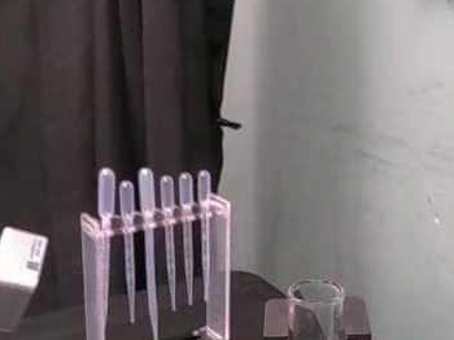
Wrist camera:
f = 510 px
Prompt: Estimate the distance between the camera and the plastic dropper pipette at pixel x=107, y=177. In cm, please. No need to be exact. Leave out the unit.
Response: 51

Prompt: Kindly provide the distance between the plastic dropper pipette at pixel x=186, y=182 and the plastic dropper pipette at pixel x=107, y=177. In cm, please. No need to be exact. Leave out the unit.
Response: 10

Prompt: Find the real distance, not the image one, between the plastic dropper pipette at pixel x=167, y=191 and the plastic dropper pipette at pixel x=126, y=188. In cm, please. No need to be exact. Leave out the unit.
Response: 5

